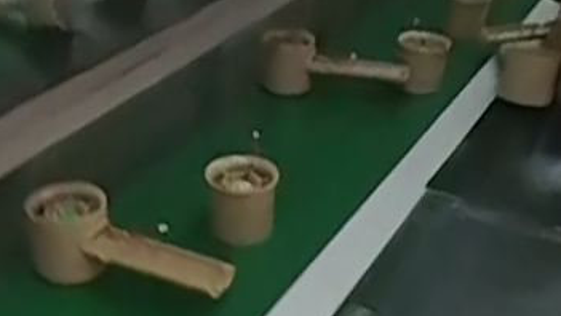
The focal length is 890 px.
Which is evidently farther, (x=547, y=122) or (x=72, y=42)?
(x=72, y=42)

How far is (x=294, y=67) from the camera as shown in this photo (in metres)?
0.94

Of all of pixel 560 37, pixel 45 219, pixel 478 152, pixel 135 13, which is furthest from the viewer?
pixel 135 13

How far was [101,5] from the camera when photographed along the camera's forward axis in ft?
4.29

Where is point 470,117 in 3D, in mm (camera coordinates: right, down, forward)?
(193, -41, 904)

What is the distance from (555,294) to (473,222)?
94 millimetres

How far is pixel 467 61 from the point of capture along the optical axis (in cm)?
95.2

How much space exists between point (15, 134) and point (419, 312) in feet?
1.48

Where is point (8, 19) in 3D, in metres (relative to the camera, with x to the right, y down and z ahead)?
(-0.341, -0.173, 1.138)

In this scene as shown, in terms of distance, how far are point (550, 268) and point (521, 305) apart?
4.9 centimetres

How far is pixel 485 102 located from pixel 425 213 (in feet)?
0.70

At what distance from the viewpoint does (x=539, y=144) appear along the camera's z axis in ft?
2.96

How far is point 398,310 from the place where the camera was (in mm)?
629

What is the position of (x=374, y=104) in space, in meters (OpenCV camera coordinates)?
(0.100, -0.057, 0.946)

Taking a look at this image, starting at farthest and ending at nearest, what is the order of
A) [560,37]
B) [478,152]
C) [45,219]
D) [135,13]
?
[135,13] → [560,37] → [478,152] → [45,219]

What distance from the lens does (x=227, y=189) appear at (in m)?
0.70

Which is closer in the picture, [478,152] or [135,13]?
[478,152]

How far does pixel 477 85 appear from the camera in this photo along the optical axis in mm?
918

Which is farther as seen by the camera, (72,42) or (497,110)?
(72,42)

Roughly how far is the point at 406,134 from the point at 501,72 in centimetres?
14.1

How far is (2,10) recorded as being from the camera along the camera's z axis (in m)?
1.13

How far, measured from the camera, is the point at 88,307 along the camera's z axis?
64.6 cm

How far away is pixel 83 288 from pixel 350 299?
7.62 inches
